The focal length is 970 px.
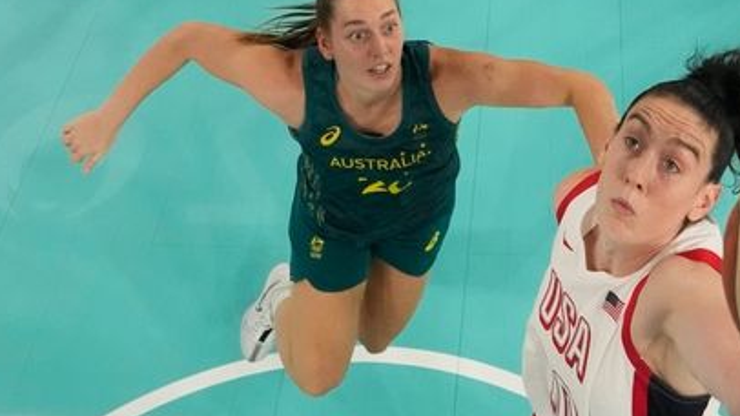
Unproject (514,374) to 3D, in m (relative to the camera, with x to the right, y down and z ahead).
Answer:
(0.48, 0.55, 3.25)

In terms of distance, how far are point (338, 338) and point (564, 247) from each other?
112 centimetres

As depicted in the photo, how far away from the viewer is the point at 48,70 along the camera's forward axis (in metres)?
4.31

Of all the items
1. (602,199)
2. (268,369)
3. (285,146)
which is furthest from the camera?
(285,146)

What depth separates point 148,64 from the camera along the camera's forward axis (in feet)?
9.74

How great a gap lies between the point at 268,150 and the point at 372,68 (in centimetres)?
147

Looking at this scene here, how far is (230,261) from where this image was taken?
364 centimetres

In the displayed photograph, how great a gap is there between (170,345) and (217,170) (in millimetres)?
765

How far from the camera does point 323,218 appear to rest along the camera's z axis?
2967 mm

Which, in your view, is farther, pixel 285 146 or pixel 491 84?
pixel 285 146

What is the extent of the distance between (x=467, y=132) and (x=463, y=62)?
1.20m

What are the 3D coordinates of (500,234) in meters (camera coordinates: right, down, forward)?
(0.48, 0.10, 3.60)

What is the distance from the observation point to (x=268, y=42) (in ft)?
9.55

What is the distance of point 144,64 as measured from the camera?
297 centimetres

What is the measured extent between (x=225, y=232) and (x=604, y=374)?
2.02m

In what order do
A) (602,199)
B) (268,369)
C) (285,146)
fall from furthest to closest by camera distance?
(285,146)
(268,369)
(602,199)

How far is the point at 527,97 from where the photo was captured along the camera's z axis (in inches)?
108

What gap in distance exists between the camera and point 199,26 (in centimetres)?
296

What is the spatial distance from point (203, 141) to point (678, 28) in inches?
81.7

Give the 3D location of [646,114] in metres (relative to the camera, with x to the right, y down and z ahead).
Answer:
(0.56, -0.19, 1.93)

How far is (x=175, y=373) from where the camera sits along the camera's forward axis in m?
3.39

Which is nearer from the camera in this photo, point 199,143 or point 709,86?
point 709,86

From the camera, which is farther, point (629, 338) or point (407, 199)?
point (407, 199)
